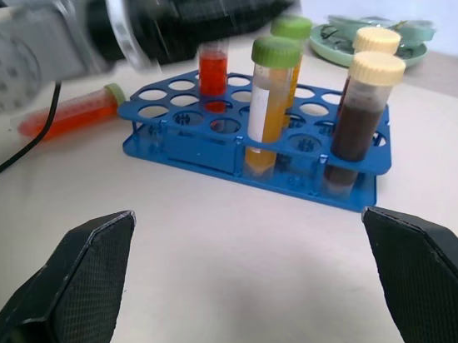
1. How wide does the cream cap at (374, 68) measure?
A. 7.0 centimetres B. 1.6 centimetres C. 3.3 centimetres
C
2. Ignore everything else; how wide is the green cap at (274, 52)?
A. 5.6 centimetres B. 3.3 centimetres C. 15.5 centimetres D. 9.3 centimetres
B
3. What is the distance between the camera and the green cap at (274, 52)?
A. 22.0 centimetres B. 42.6 centimetres
A
